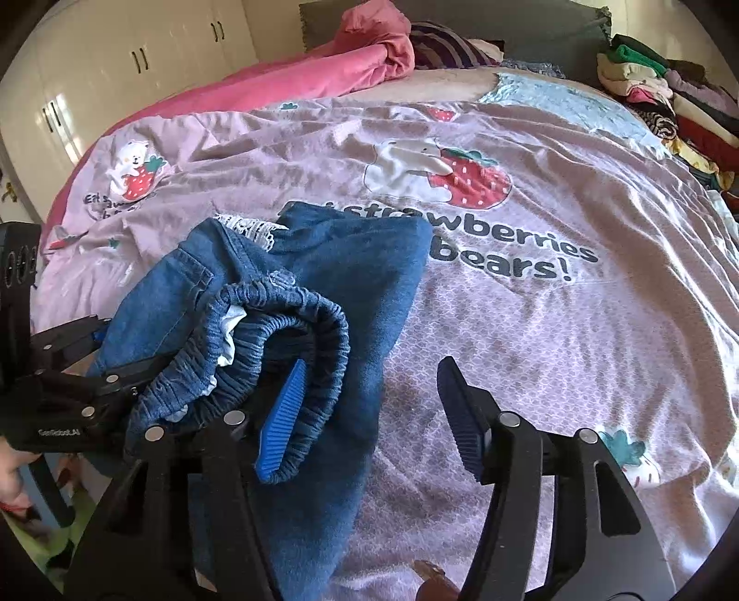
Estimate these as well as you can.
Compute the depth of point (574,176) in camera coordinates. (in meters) 0.22 meters.
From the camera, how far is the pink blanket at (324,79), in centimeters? 60 centimeters.
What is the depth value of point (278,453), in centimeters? 7 centimeters.
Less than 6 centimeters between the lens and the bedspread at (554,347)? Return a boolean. False
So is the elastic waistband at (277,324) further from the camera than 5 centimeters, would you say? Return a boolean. True
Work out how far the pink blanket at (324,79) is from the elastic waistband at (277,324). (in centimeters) 77 centimeters.
